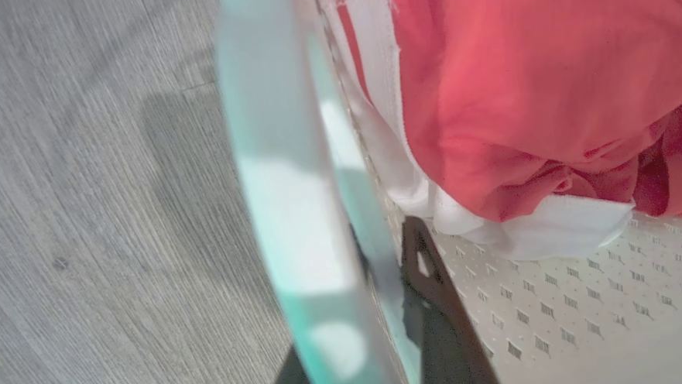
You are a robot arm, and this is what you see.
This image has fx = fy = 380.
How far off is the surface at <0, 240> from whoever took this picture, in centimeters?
28.1

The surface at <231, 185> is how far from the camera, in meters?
0.271

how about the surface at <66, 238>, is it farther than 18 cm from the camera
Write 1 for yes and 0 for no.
1

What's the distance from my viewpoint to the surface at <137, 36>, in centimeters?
23.7

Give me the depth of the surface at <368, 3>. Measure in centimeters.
10.7

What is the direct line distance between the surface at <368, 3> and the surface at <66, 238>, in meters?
0.273

